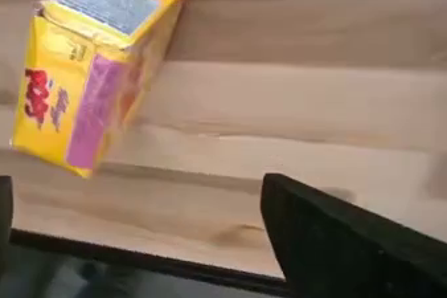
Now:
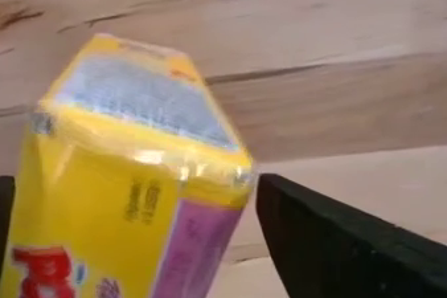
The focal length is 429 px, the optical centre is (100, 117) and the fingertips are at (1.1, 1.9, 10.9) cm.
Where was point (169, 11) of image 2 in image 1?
out of view
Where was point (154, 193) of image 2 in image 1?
[84, 49]
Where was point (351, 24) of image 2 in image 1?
out of view
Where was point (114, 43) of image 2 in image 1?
out of view
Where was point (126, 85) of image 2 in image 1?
out of view
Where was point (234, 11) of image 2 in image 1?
out of view
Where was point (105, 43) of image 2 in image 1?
out of view
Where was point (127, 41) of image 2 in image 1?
out of view
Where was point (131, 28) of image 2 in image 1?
out of view
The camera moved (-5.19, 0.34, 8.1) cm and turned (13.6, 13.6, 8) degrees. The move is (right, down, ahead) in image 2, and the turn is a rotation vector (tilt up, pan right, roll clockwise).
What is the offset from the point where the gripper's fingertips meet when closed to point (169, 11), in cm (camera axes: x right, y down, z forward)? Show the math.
Match in image 1: out of view, so can't triangulate
Estimated depth: about 18.4 cm
Right of the camera = (x - centre x) * depth / focal length = (169 - 100) * 18.4 / 429 = 3.0 cm
Down from the camera = (y - centre y) * depth / focal length = (11 - 117) * 18.4 / 429 = -4.5 cm
From the fingertips = (right, down, depth) - fingertips = (3.0, -4.5, 18.4) - (1.1, 1.9, 10.9) = (1.9, -6.4, 7.5) cm
Would closing now pinch that exact spot? no
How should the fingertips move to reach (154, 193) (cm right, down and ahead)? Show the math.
Match in image 1: (84, 49)
Lens distortion: small
With the camera's turn undone = (84, 49) rotated by (-13.6, -13.6, -8) degrees = (-23, 161)
Parallax in x = -23 - 154 = -177 px
Pixels from centre = -23 - 100 = -123 px
Depth = (focal length * move right - pixels from centre * move ahead) / parallax = (429 * (-5.19) - (-123) * 8.1) / (-177) = (-2226.51 - (-996.3)) / (-177) = -1230.21 / (-177) = 7.0 cm
Right of the camera = (x - centre x) * depth / focal length = (154 - 100) * 7.0 / 429 = 0.9 cm
Down from the camera = (y - centre y) * depth / focal length = (193 - 117) * 7.0 / 429 = 1.2 cm
From the fingertips = (right, down, depth) - fingertips = (0.9, 1.2, 7.0) - (1.1, 1.9, 10.9) = (-0.2, -0.7, -3.9) cm
Would closing now pinch that exact spot? no
